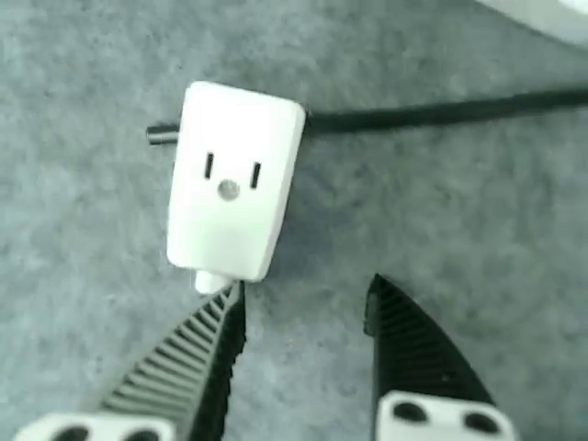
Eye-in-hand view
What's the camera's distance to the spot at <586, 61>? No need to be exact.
12 cm
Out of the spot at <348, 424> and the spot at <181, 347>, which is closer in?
the spot at <181, 347>
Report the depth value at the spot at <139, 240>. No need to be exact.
14 cm
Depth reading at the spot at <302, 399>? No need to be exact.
15 cm
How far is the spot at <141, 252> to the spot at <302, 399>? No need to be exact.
7 cm
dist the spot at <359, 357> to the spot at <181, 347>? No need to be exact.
7 cm
